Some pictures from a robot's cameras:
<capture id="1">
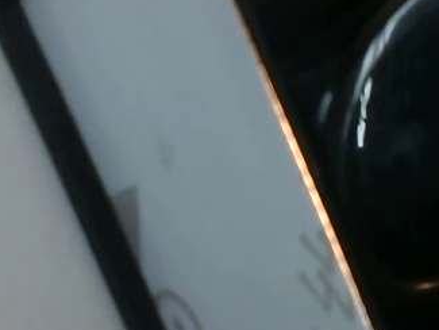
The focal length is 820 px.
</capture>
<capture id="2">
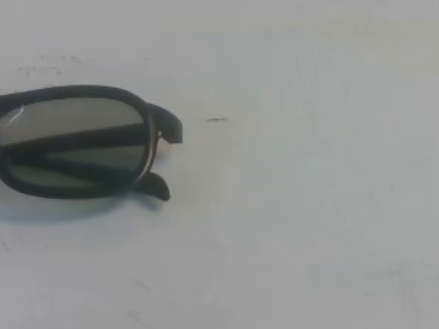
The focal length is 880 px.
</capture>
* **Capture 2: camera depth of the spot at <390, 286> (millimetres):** 306
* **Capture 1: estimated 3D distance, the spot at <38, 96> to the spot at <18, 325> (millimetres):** 25
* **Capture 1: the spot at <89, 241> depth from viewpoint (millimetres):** 93
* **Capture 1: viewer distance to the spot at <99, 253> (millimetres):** 93
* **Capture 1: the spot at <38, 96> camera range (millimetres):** 93
